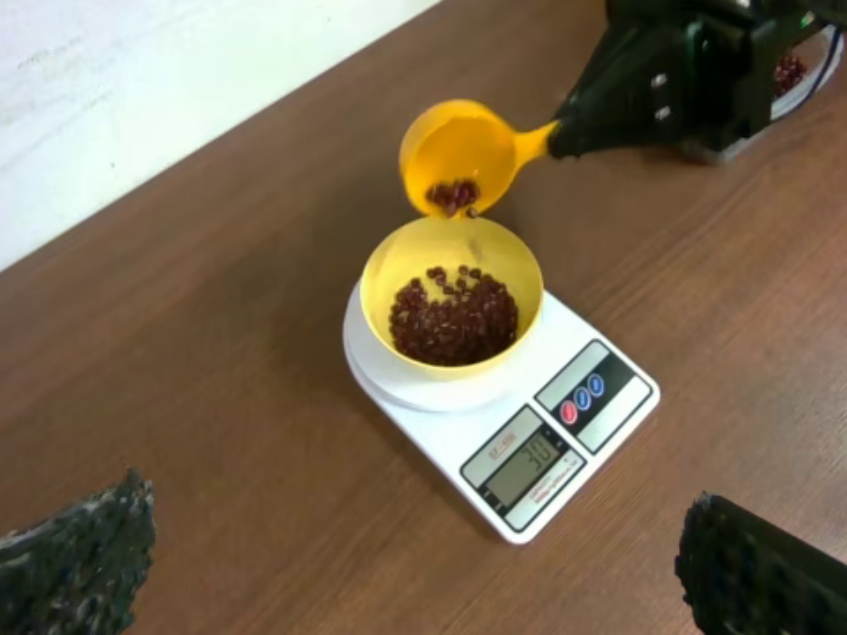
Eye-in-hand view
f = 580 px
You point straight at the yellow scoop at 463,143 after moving 1.9 cm to the right and 2.2 cm up.
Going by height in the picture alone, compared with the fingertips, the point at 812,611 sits lower.
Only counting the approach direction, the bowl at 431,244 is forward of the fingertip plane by 33.0 cm.
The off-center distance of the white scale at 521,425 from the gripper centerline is 6.4 cm to the right.
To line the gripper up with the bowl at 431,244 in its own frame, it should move 0.3 cm to the right and 6.4 cm down.
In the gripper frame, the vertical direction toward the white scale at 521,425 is down.
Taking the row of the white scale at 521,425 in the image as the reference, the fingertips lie below it.
